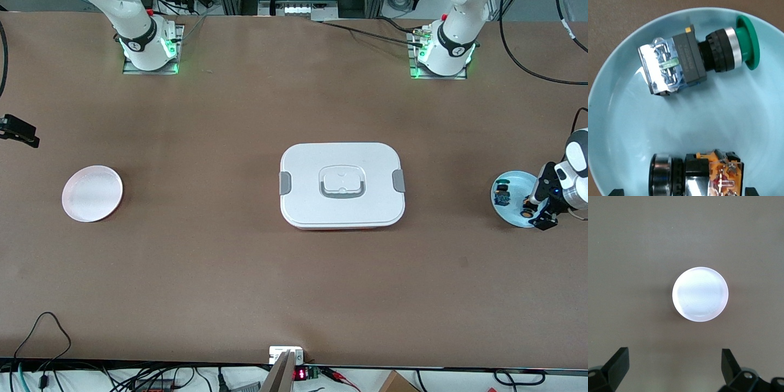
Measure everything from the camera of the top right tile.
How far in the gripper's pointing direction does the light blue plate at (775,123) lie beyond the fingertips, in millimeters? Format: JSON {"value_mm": 9}
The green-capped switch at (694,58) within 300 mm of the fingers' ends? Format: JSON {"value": true}
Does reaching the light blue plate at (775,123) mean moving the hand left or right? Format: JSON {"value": "right"}
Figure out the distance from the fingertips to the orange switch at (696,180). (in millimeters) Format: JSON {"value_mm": 28}
